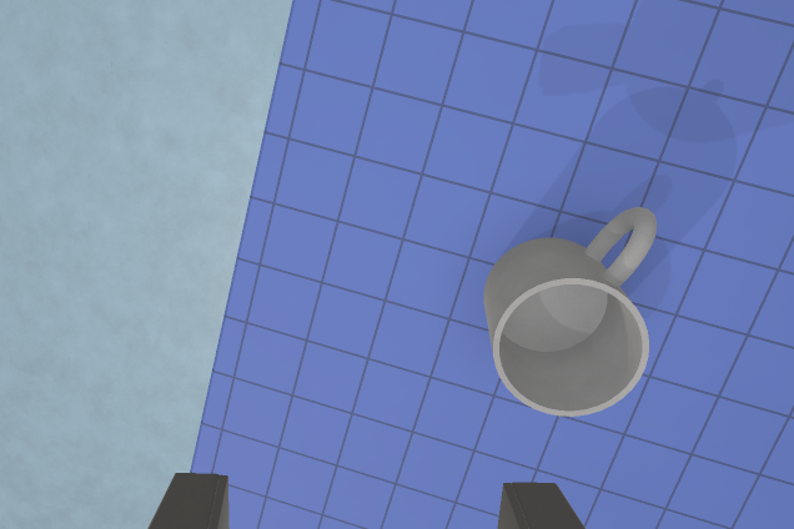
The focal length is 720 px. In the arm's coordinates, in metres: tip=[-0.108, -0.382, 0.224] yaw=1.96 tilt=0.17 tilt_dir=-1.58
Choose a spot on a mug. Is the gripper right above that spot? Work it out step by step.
Mug: pixel (569, 325)
Where the gripper would land: (414, 208)
Gap right in the image ≈ 0.093 m
Gap up in the image ≈ -0.062 m
Image right, in the arm's axes = (cos(yaw), sin(yaw)) = (cos(1.96), sin(1.96)) = (-0.379, 0.925)
Image up, in the arm's axes = (-sin(yaw), cos(yaw)) = (-0.925, -0.379)
Move = gap right * image right + gap up * image up = 0.093 * (-0.379, 0.925) + (-0.062) * (-0.925, -0.379) = (0.022, 0.110) m
Goal = tip + move = (-0.108, -0.382) + (0.022, 0.110) = (-0.086, -0.272) m
Length of the move = sqrt(0.022^2 + 0.110^2) = 0.112 m
Lined up (within 0.02 m)? 0.112 >= 0.02, so no
